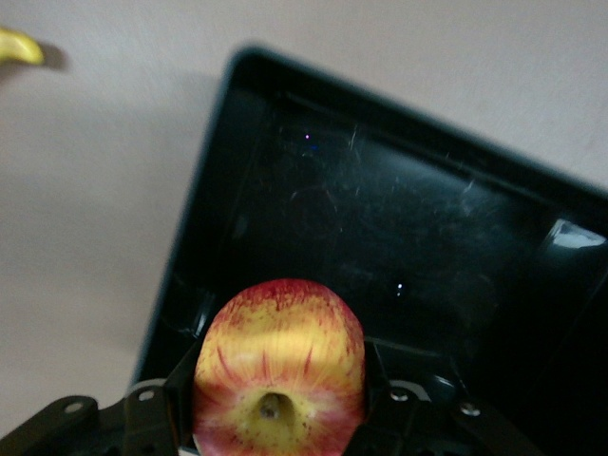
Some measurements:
By how much does the camera's distance to the spot at (218, 275) exceed its distance to the spot at (309, 16)? about 5.1 cm
Give me the range from the camera to the spot at (524, 262). about 29.7 cm
Compute the depth of the spot at (136, 183) in camera coordinates. about 29.6 cm
What's the distance from my viewpoint to the spot at (165, 41)? about 26.7 cm
Tell me how far into the scene the spot at (271, 273) sits, measured from the camera. about 30.8 cm
What distance is the spot at (71, 222) from the camera at? about 30.7 cm
